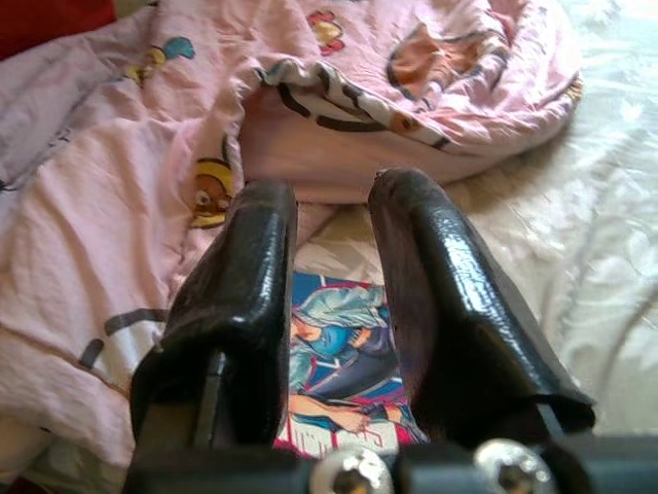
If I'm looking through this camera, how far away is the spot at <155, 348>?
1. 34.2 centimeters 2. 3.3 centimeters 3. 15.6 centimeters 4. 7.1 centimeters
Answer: 4.
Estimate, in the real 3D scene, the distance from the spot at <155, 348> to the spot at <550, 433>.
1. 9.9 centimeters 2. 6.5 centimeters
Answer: 2.
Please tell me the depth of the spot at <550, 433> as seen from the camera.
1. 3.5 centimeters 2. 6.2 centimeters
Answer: 2.
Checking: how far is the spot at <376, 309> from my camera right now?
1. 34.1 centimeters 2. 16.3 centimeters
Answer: 1.
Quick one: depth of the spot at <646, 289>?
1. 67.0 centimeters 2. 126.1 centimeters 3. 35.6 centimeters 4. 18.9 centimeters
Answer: 3.
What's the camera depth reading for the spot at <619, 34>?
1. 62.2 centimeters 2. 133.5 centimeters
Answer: 1.
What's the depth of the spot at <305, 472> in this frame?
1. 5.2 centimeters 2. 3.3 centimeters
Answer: 1.
